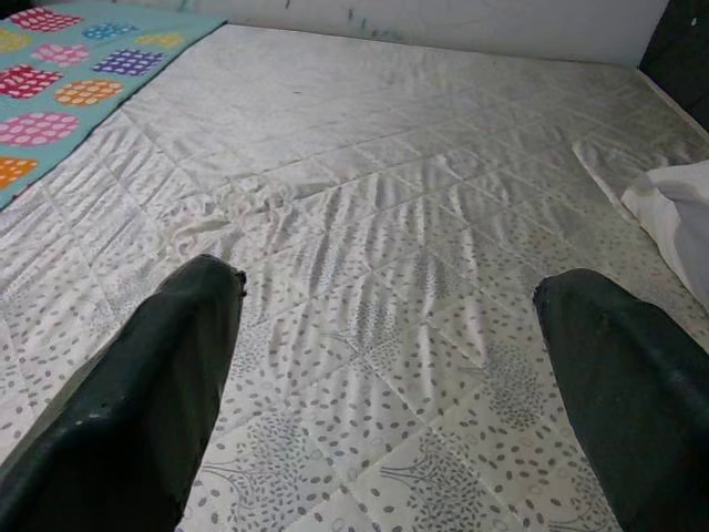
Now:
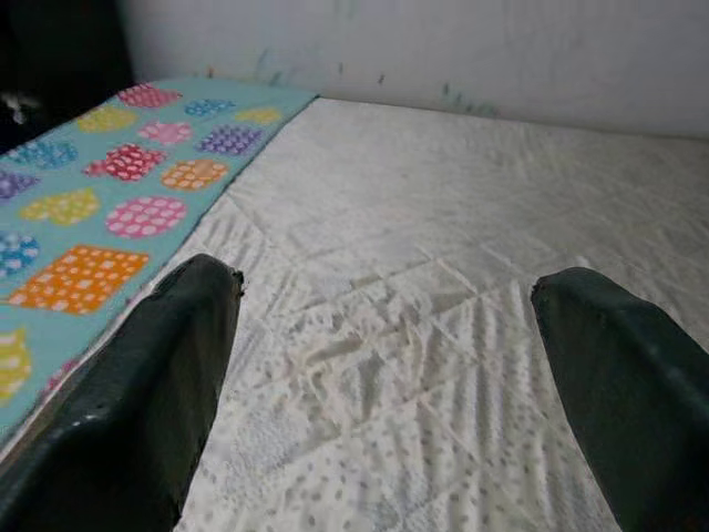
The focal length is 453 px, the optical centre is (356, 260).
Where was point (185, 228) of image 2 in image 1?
[76, 139]
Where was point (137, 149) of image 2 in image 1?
[31, 69]
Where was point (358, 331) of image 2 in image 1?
[227, 214]
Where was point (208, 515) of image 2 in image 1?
[74, 341]
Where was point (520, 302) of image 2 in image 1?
[375, 188]
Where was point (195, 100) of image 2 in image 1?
[96, 24]
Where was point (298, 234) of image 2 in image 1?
[185, 141]
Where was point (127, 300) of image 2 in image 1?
[14, 196]
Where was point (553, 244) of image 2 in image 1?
[418, 145]
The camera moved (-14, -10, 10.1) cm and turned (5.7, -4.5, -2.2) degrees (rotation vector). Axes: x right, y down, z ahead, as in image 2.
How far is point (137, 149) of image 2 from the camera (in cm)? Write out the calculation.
Match in image 1: (31, 69)
Lens distortion: small
Corrected for the turn = (31, 69) rotated by (-5.7, 4.5, 2.2) degrees = (98, 117)
Parallax in x = 98 - 137 = -39 px
Pixels from centre = 98 - 356 = -258 px
Depth = (focal length * move right - pixels from centre * move ahead) / parallax = (453 * (-14) - (-258) * 10.1) / (-39) = (-6342 - (-2605.8)) / (-39) = -3736.2 / (-39) = 95.8 cm
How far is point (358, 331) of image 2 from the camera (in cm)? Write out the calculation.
Match in image 1: (227, 214)
Lens distortion: small
Corrected for the turn = (227, 214) rotated by (-5.7, 4.5, 2.2) degrees = (266, 256)
Parallax in x = 266 - 358 = -92 px
Pixels from centre = 266 - 356 = -90 px
Depth = (focal length * move right - pixels from centre * move ahead) / parallax = (453 * (-14) - (-90) * 10.1) / (-92) = (-6342 - (-909)) / (-92) = -5433 / (-92) = 59.1 cm
